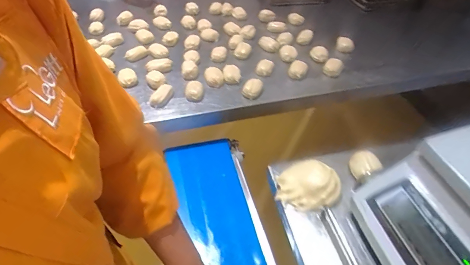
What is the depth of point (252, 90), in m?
0.734
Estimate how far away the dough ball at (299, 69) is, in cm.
82.5
